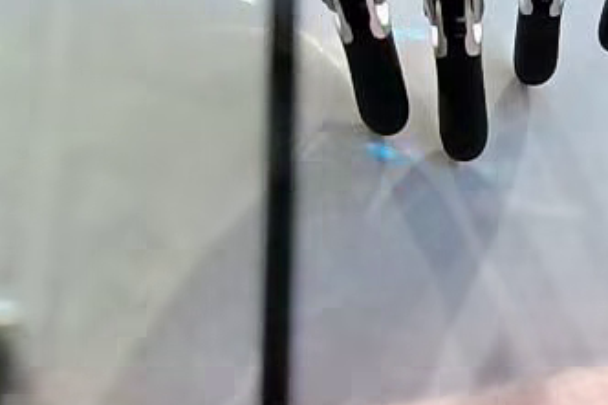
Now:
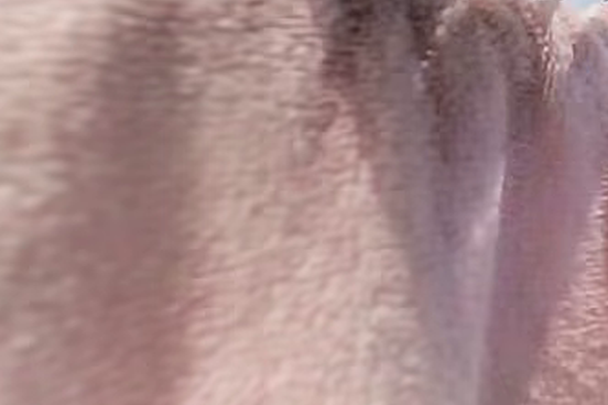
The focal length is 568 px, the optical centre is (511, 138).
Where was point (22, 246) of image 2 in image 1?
out of view
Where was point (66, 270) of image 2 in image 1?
out of view
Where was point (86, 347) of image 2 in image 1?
out of view
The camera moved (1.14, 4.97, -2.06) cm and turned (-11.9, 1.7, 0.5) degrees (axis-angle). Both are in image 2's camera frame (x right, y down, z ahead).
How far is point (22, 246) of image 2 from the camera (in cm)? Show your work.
Match in image 1: out of view, so can't triangulate
Depth: about 10.2 cm
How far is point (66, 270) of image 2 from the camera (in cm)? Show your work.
Match in image 1: out of view, so can't triangulate
Depth: about 10.5 cm
